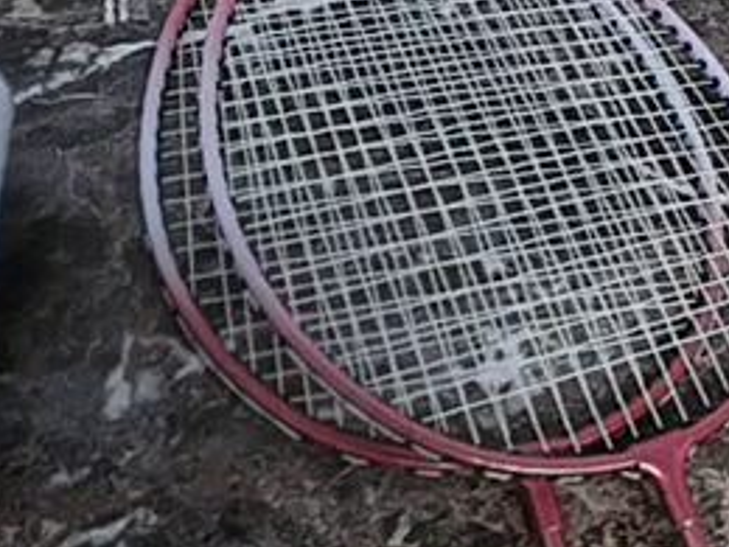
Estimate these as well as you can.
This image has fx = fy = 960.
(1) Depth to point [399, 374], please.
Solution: Around 11 in
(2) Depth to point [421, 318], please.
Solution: Around 12 in
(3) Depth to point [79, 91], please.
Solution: Around 13 in
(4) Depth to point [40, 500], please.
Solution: Around 10 in
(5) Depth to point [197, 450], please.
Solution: Around 11 in
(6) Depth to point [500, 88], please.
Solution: Around 13 in
